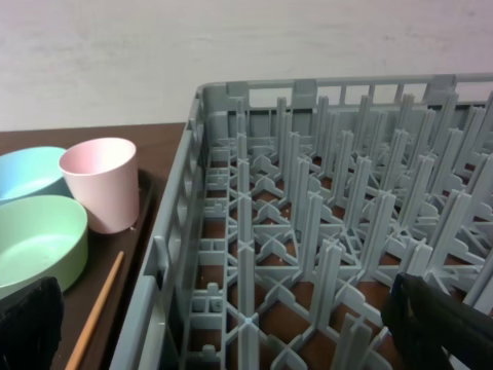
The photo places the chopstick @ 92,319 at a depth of 26.5 centimetres.
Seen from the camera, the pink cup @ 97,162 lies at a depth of 36.1 centimetres.
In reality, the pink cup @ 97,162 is 6.5 centimetres wide.
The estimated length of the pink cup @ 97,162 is 10.0 centimetres.
